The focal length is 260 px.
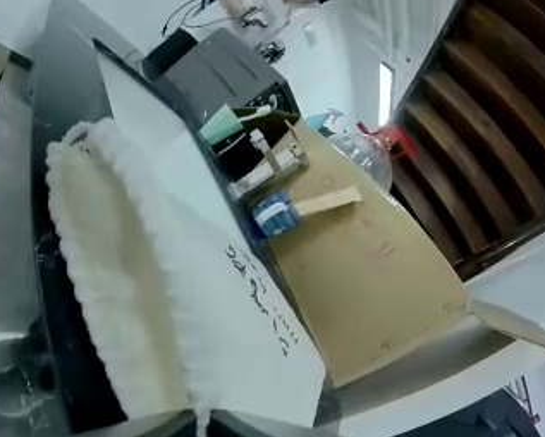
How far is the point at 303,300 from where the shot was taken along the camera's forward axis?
52.2 cm

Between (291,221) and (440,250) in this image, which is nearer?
(291,221)

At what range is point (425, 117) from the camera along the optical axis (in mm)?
1939

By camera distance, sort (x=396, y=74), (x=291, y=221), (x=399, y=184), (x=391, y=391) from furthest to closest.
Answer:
(x=396, y=74) → (x=399, y=184) → (x=391, y=391) → (x=291, y=221)

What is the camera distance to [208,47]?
1.043 meters

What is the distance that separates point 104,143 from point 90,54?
30.5cm

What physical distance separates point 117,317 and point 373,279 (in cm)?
45.9

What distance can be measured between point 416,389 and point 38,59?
908mm

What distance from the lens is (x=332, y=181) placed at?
556 millimetres

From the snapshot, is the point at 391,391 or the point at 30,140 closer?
the point at 30,140

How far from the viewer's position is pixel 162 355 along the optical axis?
0.095 m

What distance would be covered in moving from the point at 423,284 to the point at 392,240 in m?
0.094

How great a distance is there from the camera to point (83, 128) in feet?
0.397

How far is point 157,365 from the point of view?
0.302 feet

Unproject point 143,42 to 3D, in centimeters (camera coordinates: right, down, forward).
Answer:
(-66.7, -106.5, 131.4)

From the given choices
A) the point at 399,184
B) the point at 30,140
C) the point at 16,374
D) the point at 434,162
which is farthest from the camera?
the point at 399,184

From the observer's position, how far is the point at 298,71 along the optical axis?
3.046 metres

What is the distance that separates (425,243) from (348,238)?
0.138 metres

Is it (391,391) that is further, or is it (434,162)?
(434,162)

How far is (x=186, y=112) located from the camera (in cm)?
67.4

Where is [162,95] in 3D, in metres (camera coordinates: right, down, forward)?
(-0.238, -0.297, 0.565)

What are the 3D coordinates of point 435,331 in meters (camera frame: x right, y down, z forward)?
(0.291, 0.175, 0.407)

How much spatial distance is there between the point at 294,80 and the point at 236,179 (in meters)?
2.925
